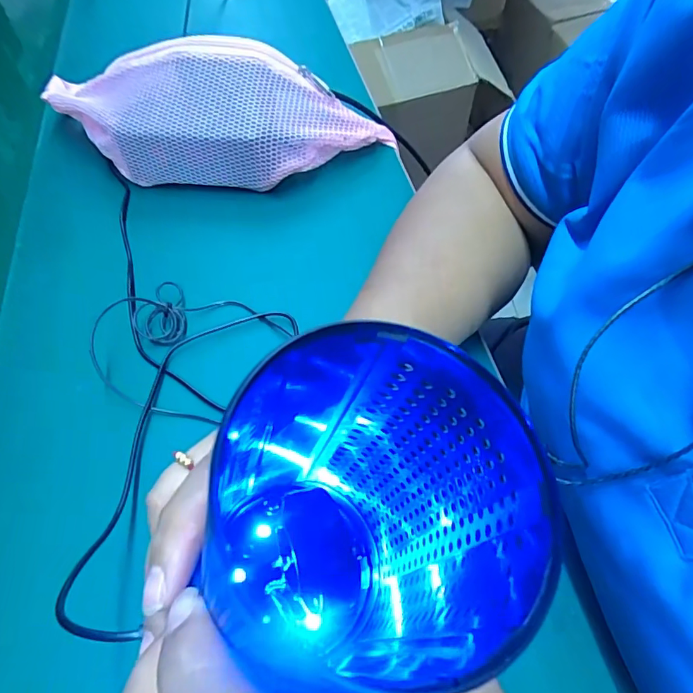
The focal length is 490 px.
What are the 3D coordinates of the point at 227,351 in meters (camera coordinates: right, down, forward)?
(-0.084, 0.004, 0.342)

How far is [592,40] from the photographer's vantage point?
24.3 cm

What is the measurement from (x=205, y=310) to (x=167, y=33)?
0.616 meters

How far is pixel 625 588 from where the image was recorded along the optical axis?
0.190m

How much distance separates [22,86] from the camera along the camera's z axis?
79.6 cm

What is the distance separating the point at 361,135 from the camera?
1.441 feet

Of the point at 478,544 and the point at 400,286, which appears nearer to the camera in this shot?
the point at 478,544

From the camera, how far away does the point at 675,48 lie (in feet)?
0.600

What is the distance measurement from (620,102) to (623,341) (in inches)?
3.97

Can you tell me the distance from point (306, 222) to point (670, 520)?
1.190ft

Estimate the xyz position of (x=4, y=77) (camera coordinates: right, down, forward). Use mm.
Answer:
(-544, -428, 769)

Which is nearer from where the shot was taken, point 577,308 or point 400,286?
point 577,308

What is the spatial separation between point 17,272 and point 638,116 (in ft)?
1.448

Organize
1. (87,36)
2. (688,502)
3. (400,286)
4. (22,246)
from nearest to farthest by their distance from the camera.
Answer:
(688,502)
(400,286)
(22,246)
(87,36)

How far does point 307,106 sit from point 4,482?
36.2cm

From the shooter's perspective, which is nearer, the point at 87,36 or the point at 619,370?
the point at 619,370

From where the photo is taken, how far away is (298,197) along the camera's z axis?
43.6 cm

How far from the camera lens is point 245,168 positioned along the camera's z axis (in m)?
0.424

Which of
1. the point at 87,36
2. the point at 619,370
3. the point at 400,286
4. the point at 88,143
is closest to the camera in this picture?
the point at 619,370

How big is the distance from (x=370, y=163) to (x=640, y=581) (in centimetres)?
38.2

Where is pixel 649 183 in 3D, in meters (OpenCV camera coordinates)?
(0.122, -0.066, 0.197)

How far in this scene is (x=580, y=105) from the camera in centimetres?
24.1

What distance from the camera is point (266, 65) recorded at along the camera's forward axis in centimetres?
41.1
